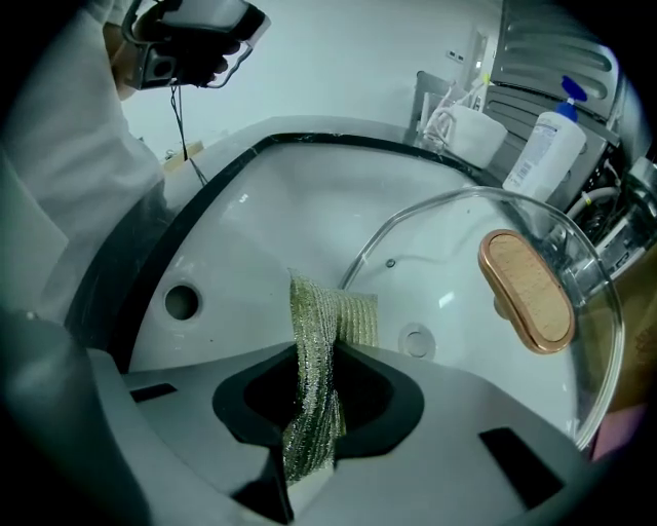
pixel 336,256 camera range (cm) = 20.2
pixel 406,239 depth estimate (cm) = 21.6
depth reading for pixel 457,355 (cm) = 16.0
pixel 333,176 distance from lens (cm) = 20.5
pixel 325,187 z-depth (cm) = 21.1
